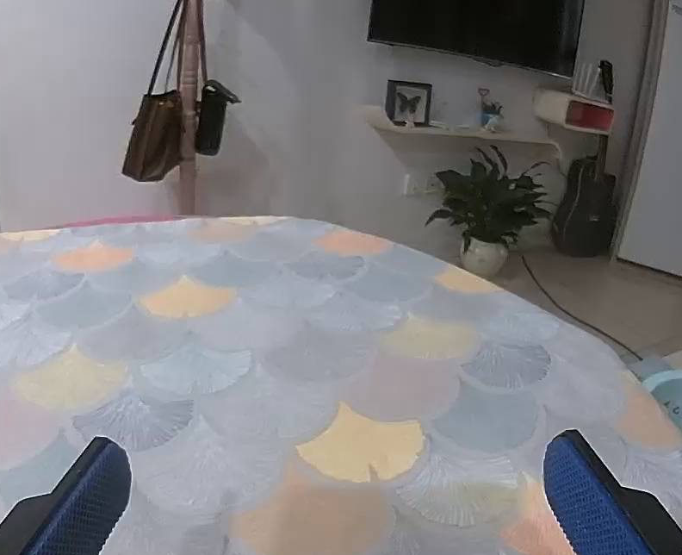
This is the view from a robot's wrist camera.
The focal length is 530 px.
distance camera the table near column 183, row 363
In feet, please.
0.9 feet
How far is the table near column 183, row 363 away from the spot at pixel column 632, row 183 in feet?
8.9 feet
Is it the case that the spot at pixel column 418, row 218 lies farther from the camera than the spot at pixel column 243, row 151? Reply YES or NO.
YES
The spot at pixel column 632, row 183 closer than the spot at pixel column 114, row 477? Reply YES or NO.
NO
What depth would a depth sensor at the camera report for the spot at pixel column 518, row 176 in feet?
7.6 feet
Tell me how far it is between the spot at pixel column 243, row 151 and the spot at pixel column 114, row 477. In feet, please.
5.8 feet
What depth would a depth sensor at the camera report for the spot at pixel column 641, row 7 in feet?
7.2 feet
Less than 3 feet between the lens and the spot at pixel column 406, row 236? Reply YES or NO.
NO
